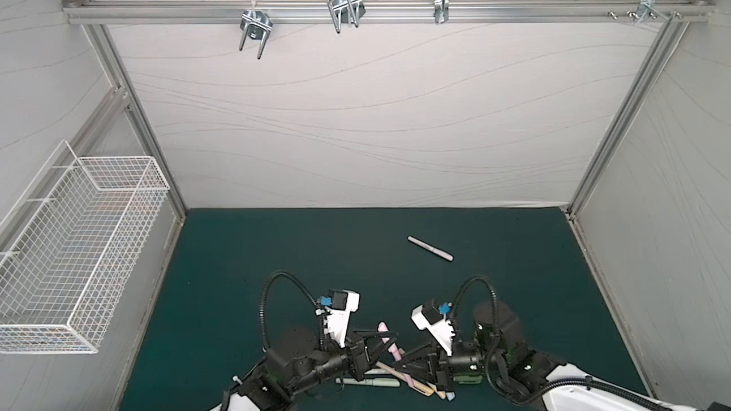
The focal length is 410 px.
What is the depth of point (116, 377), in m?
0.939
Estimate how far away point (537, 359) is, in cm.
64.7
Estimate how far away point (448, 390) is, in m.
0.691
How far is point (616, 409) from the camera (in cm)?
51.6
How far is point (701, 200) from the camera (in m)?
0.824
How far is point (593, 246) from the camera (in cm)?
121.6
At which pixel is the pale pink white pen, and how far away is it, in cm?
(431, 247), 115.0 cm
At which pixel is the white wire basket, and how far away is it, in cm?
(59, 259), 71.3 cm
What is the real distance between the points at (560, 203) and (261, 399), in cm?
106.6
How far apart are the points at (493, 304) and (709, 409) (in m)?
0.261
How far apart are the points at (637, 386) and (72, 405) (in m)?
1.167
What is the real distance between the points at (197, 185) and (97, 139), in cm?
37.5
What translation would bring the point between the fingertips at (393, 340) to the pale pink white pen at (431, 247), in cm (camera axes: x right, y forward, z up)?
13.6, 40.8, 16.6
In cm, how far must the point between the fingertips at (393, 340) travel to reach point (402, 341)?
1.7
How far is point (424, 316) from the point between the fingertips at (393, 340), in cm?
8.3
